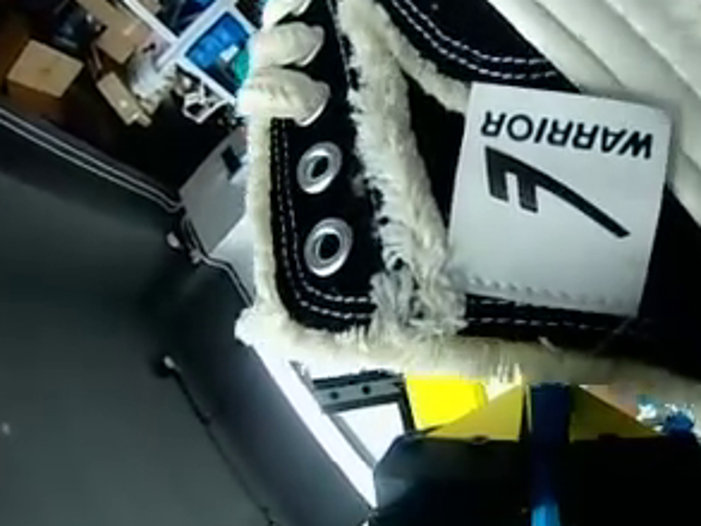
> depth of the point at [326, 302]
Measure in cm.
9.3
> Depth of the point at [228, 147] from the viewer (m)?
4.222
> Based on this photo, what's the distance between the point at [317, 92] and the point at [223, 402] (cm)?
398.3
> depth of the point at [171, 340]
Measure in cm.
402.5
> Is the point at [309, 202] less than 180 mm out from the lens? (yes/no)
yes
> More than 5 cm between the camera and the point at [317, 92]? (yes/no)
yes
